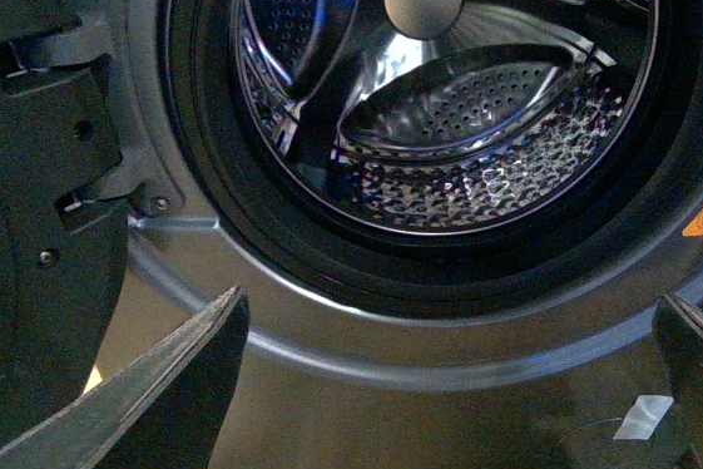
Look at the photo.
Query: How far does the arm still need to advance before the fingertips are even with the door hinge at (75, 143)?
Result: 18.2 centimeters
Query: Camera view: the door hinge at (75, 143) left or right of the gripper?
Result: left
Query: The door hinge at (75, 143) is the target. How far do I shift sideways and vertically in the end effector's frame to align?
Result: 19.2 centimeters to the left / 3.8 centimeters down
